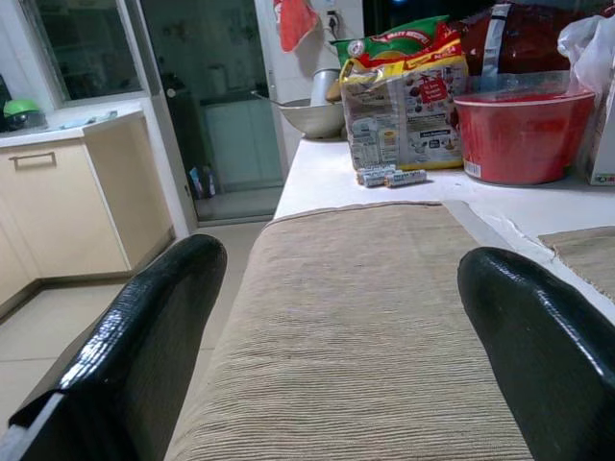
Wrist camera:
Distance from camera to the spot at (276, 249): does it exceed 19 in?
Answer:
No.
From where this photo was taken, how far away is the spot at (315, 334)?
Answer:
0.208 m.
